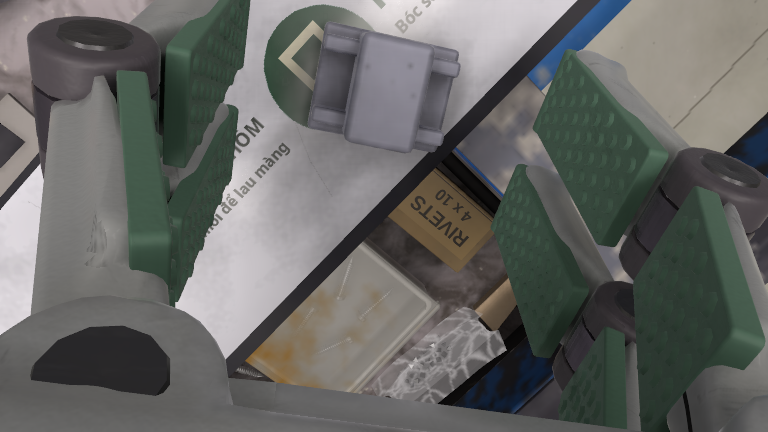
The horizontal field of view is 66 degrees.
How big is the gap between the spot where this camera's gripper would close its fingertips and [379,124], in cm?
1.8

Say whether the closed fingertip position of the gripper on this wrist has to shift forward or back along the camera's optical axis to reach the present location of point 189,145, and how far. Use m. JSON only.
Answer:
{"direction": "back", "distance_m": 0.034}

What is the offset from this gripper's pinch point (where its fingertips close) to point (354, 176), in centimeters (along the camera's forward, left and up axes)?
(4.8, 1.0, -0.3)

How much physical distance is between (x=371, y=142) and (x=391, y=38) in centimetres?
2.5

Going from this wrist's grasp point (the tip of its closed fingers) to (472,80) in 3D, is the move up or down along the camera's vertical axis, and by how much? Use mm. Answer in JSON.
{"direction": "up", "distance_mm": 24}

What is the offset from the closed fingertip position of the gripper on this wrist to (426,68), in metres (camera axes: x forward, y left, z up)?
(0.014, -0.009, 0.020)

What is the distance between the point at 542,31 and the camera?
170 mm

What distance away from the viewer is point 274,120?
0.556 ft

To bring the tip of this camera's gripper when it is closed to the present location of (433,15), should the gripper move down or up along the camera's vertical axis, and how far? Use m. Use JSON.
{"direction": "up", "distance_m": 0.041}

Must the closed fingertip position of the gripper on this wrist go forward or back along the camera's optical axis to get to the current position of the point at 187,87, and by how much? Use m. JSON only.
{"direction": "back", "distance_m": 0.042}

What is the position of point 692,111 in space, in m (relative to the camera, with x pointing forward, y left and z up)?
(1.060, -0.550, 0.186)

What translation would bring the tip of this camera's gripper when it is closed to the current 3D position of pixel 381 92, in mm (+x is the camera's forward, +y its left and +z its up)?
(15, 2, 15)

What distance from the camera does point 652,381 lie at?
74 mm

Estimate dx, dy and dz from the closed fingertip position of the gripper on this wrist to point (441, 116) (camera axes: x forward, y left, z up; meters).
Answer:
(0.033, -0.014, 0.012)

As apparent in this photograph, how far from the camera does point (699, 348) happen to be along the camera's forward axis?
0.065m

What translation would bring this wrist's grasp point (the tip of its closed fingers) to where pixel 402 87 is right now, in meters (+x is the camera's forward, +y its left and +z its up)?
(0.015, -0.003, 0.016)

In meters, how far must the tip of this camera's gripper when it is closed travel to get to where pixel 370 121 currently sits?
0.019

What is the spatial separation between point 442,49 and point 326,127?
0.121 ft

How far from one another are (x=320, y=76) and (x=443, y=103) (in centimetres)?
3.4

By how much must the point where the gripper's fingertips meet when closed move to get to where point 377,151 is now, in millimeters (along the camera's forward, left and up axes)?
(47, 3, 4)
